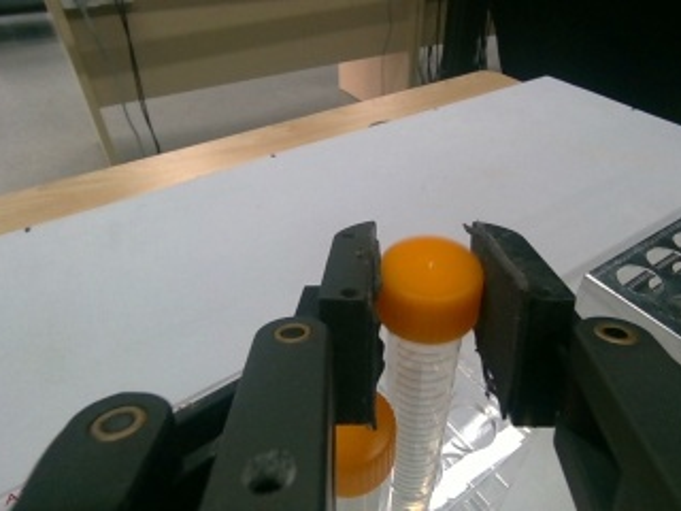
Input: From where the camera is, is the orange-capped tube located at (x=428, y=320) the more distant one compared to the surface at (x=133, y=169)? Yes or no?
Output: no
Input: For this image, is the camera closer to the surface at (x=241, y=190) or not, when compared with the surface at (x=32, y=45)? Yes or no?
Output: yes
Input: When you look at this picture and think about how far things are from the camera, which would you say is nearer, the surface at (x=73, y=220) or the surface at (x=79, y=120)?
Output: the surface at (x=73, y=220)
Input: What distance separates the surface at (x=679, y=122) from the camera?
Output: 39.4 inches
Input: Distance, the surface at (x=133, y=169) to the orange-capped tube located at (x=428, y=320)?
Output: 17.0 inches
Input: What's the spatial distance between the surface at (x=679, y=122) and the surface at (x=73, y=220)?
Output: 47.5 inches
